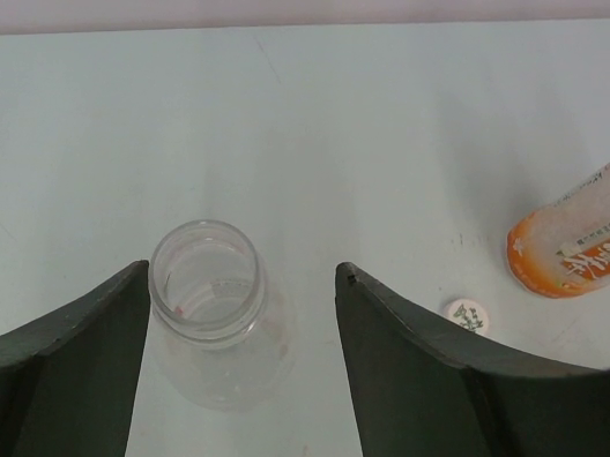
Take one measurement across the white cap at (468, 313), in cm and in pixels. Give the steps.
Actual span ~ 3.0 cm
Endpoints: (450, 305), (489, 324)
Apparent span = sqrt((489 - 450)**2 + (324 - 305)**2) = 43 px
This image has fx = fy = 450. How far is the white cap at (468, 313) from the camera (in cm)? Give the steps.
Distance = focal length * actual span / apparent span = 450 * 3.0 / 43 = 31.4 cm
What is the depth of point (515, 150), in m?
0.387
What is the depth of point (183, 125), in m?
0.401
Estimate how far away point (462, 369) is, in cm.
6.4
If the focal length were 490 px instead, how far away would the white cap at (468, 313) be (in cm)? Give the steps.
Distance = focal length * actual span / apparent span = 490 * 3.0 / 43 = 34.2 cm
